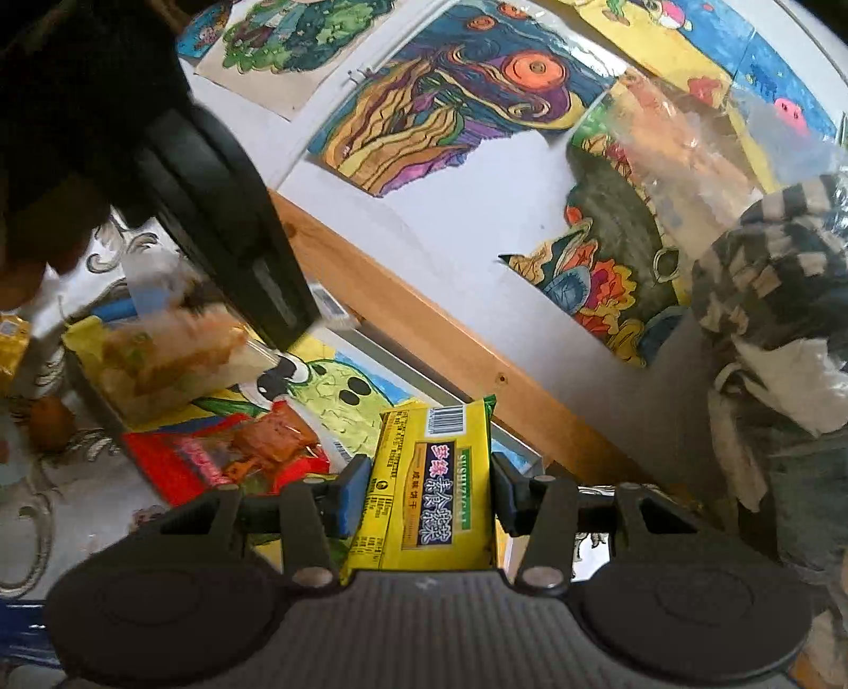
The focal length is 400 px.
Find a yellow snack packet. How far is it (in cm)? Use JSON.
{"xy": [428, 503], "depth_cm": 12.2}
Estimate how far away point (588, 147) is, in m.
0.410
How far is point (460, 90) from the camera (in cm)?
41.6
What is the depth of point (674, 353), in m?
0.451
